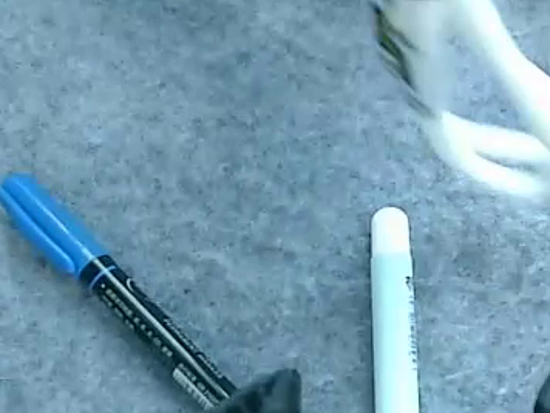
<question>What's the distance to the slim white pen at (393,351) from the camera position?</question>
<answer>roughly 19.1 centimetres</answer>
<question>Guess how far the spot at pixel (380,350) is from the lens.</question>
<answer>roughly 19.3 centimetres</answer>
<question>What's the camera depth reading for the spot at pixel (351,229)?</question>
<answer>roughly 21.4 centimetres</answer>
<question>Could you estimate how far the spot at pixel (354,398) is from the camera?</question>
<answer>roughly 19.5 centimetres</answer>
<question>What's the z-distance of the spot at pixel (79,296) from the camera?</question>
<answer>roughly 21.9 centimetres</answer>
<question>What's the distance from my viewpoint to the spot at pixel (196,220)?</question>
<answer>roughly 22.3 centimetres</answer>
<question>distance from camera to the spot at pixel (266,208)?</question>
<answer>roughly 22.0 centimetres</answer>
<question>Looking at this photo, what's the depth of the spot at pixel (317,375)?</question>
<answer>roughly 19.9 centimetres</answer>
